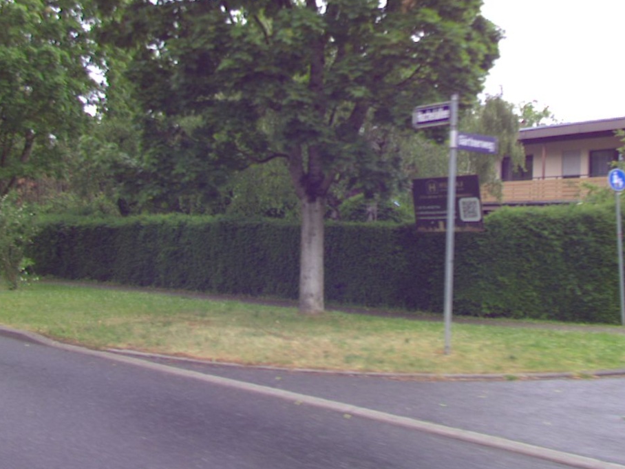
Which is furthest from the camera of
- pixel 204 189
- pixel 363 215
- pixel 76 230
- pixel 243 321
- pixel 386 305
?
pixel 76 230

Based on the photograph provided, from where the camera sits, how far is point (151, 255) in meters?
22.6

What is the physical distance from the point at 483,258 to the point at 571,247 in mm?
1891

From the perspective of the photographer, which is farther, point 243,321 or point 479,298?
point 479,298

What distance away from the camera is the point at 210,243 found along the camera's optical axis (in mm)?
20765

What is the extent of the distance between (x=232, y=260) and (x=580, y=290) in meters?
9.76

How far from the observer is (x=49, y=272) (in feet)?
90.8

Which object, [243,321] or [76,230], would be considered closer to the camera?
[243,321]

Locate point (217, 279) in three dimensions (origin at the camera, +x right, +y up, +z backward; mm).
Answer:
(-2785, -1295, -20421)

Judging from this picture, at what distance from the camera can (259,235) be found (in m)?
19.3

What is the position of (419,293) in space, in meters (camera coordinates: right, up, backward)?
(2.43, -1.29, -15.48)

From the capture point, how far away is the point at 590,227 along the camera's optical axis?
14446 millimetres

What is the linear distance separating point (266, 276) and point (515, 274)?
23.6 feet

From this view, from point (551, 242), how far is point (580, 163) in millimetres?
14423

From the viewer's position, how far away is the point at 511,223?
1459 centimetres

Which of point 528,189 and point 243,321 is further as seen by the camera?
point 528,189

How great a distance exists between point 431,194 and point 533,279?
282 centimetres

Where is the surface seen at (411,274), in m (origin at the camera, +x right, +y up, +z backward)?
(2.28, -0.89, -15.65)

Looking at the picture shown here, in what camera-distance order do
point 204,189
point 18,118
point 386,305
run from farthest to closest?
point 18,118 > point 386,305 > point 204,189

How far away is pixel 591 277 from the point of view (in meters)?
14.4

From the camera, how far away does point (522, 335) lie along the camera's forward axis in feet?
35.5

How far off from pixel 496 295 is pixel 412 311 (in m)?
2.07

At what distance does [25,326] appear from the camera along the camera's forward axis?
10.9 metres
